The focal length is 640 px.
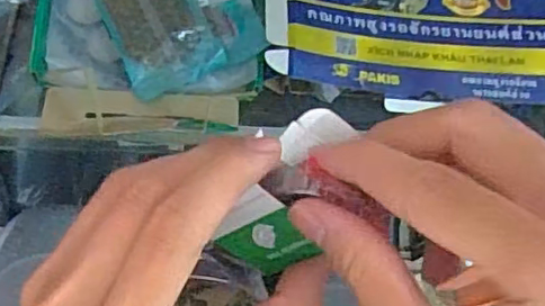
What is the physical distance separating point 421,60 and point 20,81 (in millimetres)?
392

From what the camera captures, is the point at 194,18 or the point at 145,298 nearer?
the point at 145,298

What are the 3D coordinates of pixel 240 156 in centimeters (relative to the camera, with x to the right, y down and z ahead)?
(-1.1, 0.1, 20.9)

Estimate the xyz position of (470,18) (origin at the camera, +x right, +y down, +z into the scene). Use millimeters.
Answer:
(187, -131, 652)

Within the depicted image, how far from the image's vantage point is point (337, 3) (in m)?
0.62

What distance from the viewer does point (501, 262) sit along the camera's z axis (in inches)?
7.00

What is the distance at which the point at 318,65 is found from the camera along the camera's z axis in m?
0.60

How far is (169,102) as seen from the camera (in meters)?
0.61

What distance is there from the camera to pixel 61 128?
0.56 meters

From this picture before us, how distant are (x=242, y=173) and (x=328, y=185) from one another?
0.04 m

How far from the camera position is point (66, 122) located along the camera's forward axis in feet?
1.86

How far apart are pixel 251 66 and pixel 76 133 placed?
7.38 inches

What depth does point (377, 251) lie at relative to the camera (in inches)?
8.32

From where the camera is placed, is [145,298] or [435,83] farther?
[435,83]

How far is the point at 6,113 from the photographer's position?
60.6 cm

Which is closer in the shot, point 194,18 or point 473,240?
point 473,240

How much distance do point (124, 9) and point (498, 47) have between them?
360 millimetres

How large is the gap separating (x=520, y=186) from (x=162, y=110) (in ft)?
1.47

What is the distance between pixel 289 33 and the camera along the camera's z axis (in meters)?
0.59

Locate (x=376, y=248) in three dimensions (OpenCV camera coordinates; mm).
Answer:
(32, 30, 212)

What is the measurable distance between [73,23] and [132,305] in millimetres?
505
